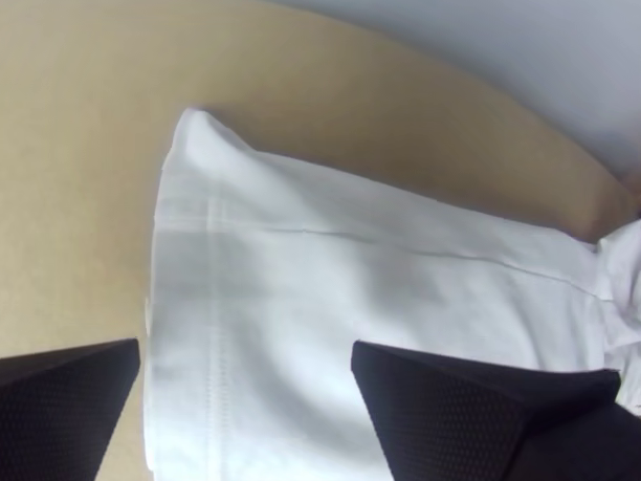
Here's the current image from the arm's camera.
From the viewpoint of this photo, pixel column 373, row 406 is 9.5 cm away.
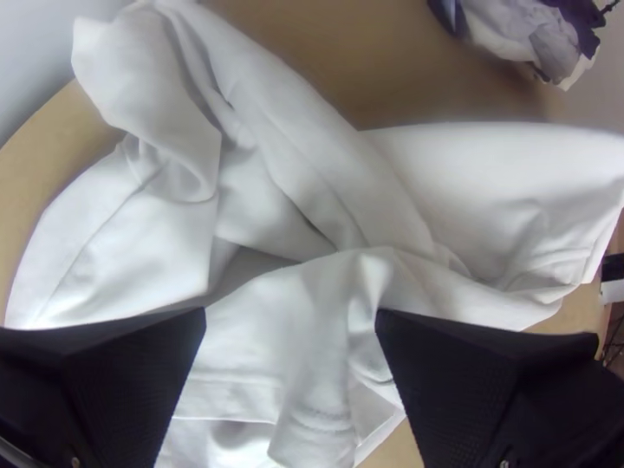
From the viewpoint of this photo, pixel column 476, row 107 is 27.7 cm away.
